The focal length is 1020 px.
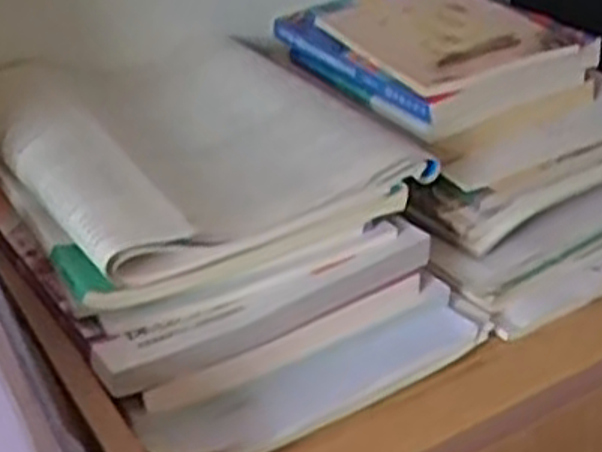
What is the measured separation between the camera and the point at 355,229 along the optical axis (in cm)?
62.2

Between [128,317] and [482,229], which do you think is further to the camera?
[482,229]

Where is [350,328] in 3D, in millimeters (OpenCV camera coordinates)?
(30, 61, 606)

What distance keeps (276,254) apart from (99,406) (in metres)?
0.134

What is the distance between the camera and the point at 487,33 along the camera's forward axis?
27.33 inches

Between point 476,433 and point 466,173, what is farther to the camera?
point 466,173

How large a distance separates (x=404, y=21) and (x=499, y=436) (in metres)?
0.304

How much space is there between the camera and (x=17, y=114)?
28.10 inches

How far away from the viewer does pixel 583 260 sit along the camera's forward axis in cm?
66.9

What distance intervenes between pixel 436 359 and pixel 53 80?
33.0 cm

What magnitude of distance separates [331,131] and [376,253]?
10.7 cm

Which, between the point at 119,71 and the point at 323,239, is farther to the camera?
the point at 119,71

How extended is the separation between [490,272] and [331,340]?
4.97 inches

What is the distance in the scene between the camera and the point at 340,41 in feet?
2.466

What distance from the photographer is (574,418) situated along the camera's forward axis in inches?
24.18

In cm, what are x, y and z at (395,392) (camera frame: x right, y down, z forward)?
(5.6, 9.9, 60.0)

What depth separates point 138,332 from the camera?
0.578 metres

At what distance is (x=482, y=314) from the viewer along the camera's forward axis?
2.085 ft

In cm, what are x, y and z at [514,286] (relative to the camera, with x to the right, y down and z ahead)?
(13.8, 3.9, 65.2)

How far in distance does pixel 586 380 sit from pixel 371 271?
14.5 cm

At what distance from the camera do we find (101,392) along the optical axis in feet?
1.816
